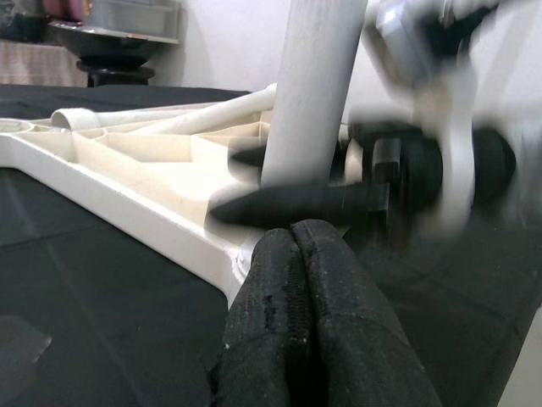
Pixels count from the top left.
Estimate how far from the lens the spot at (415, 17) is. Report lengths in inches. Answer in a sentence.
Answer:
Its depth is about 6.0in.
The spot at (19, 189) nearer to the lens than the spot at (135, 337)? Answer yes or no.
Answer:
No
Report the depth value at the spot at (403, 23). Report lengths in inches. Tell me briefly.
Answer:
About 6.1in from the camera.
